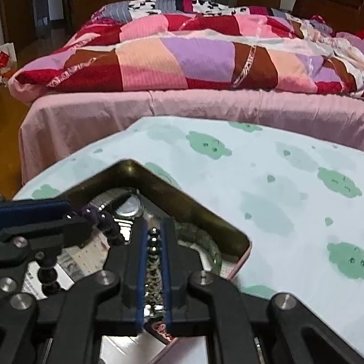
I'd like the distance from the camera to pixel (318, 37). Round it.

129 centimeters

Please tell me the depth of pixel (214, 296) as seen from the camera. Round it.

8 centimeters

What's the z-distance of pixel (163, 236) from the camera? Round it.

11 centimeters

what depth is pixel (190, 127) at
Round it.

39 centimeters

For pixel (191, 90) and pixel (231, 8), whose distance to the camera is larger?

Pixel (231, 8)

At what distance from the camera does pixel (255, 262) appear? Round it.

24 centimeters

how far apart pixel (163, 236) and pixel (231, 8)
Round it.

236 centimeters

